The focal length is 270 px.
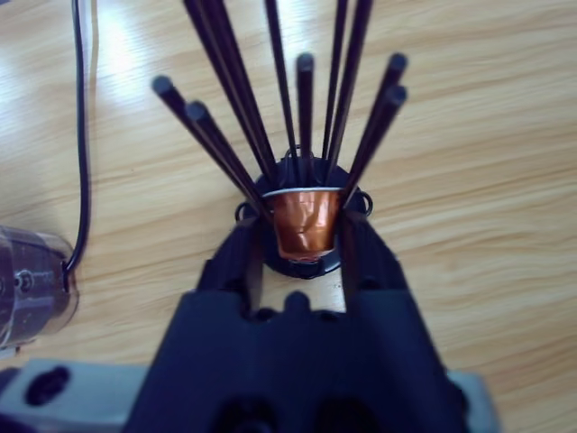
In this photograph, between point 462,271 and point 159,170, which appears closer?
point 462,271

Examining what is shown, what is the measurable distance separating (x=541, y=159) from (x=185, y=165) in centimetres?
33.5

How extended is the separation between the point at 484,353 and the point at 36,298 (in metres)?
0.362

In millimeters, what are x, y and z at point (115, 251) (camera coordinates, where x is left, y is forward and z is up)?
(167, 248, -20)

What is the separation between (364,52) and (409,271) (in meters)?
0.220

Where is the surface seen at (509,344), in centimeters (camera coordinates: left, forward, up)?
(-17.8, 22.0, -9.5)

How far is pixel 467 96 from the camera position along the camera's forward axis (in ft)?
0.843

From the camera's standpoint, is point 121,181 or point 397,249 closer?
point 397,249

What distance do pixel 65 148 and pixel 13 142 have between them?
6.5 centimetres

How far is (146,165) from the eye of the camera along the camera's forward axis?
0.260m

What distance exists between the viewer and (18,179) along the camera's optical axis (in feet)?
0.867

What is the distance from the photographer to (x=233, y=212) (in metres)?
0.249

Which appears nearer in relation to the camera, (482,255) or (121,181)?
(482,255)

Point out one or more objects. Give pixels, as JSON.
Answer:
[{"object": "capsule rack", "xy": [297, 153]}, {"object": "orange capsule", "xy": [304, 221]}]

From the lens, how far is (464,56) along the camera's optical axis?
264mm

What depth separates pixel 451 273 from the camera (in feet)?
0.760

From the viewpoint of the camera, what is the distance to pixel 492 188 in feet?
0.794

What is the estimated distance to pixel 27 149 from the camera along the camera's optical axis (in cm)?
26.9
